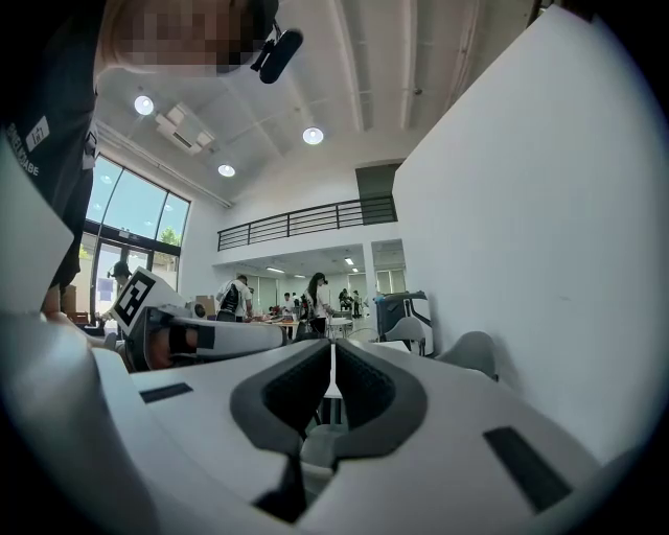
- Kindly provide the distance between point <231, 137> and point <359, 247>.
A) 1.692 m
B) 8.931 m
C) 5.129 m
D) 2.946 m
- C
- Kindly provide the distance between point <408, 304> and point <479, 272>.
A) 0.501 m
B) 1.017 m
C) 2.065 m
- B
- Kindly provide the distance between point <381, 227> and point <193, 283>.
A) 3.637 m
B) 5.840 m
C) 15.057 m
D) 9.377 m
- B
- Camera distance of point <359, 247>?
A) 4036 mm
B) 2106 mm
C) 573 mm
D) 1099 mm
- A
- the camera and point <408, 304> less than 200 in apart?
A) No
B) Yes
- B
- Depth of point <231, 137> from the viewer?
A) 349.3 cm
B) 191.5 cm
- A
